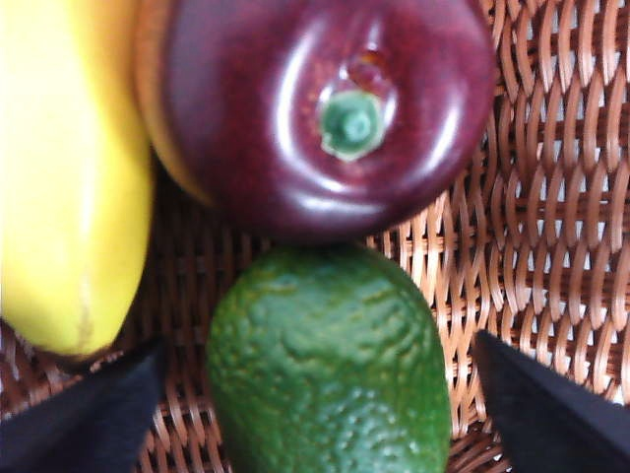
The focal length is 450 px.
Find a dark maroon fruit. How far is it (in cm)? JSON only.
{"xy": [325, 109], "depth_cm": 7.8}
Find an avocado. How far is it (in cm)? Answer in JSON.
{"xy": [331, 365], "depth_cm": 8.8}
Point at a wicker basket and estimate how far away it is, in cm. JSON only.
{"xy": [551, 197], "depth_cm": 13.1}
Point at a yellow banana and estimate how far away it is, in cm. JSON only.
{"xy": [70, 168], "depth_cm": 8.9}
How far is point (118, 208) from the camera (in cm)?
9.5
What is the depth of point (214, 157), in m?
0.08
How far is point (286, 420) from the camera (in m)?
0.09
